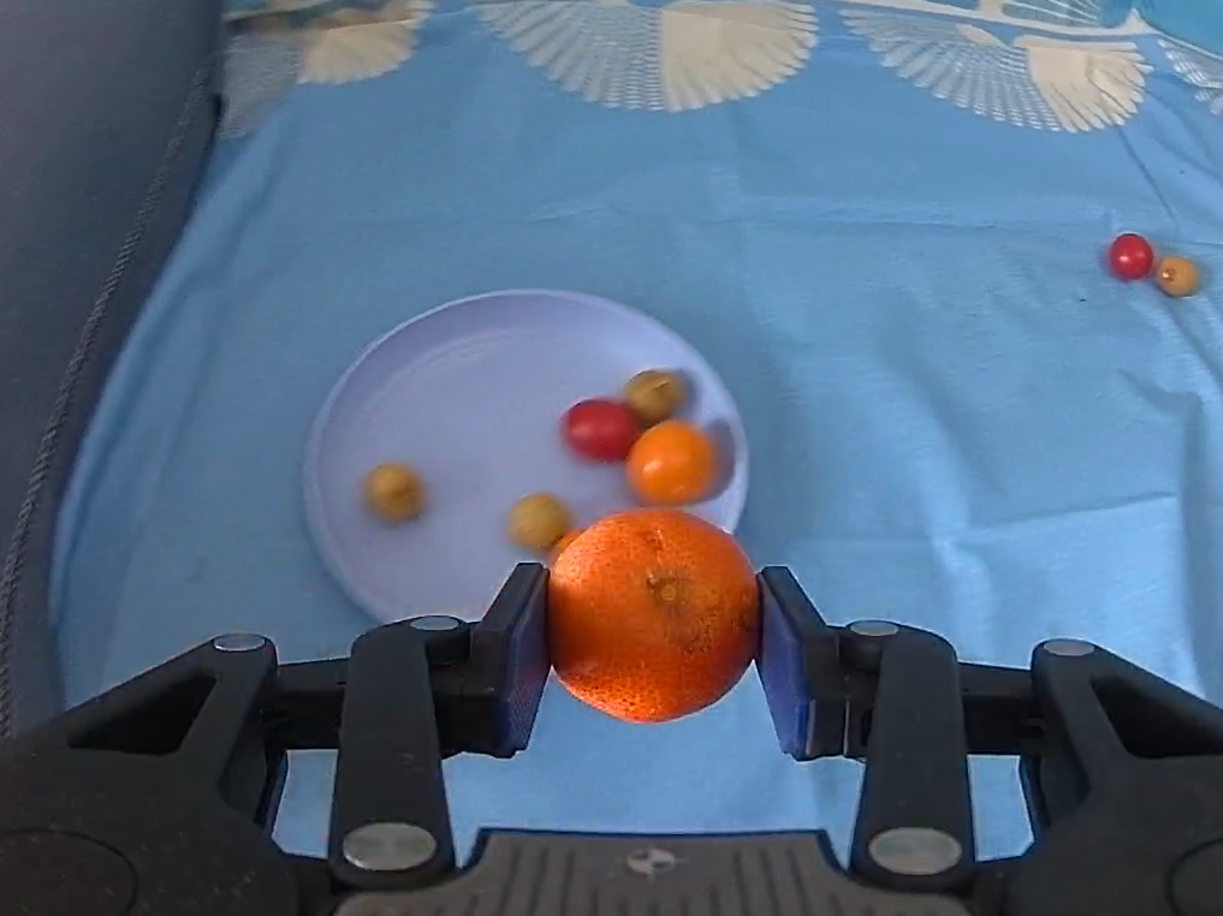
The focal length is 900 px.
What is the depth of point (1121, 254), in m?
0.518
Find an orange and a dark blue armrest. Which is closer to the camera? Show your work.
Orange: at (653, 595), depth ≈ 12.8 cm
Dark blue armrest: at (31, 150), depth ≈ 36.9 cm
Compare the depths: 12.8 < 36.9
Closer: orange
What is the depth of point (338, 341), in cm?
45.8
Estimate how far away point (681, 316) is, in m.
0.485
